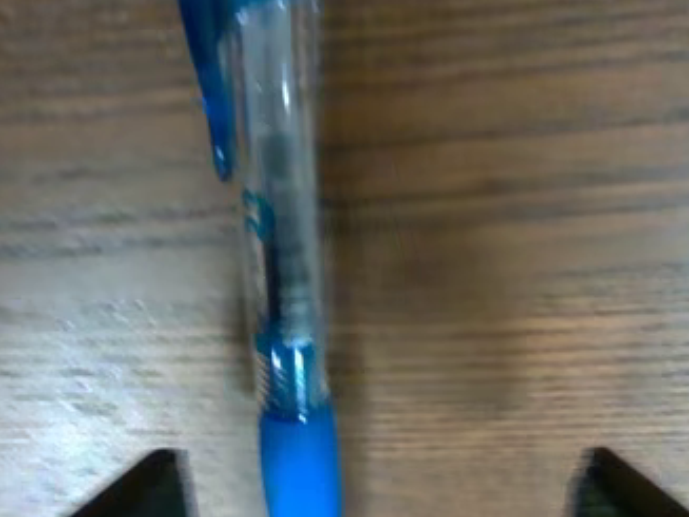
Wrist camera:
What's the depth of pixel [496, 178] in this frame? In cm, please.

~8.8 cm

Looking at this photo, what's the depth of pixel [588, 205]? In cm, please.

~8.9 cm

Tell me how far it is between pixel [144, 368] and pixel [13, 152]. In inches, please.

~1.4 in

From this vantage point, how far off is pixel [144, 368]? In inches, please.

~4.3 in

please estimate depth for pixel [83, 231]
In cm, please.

~9.9 cm

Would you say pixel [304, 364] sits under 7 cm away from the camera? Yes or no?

no

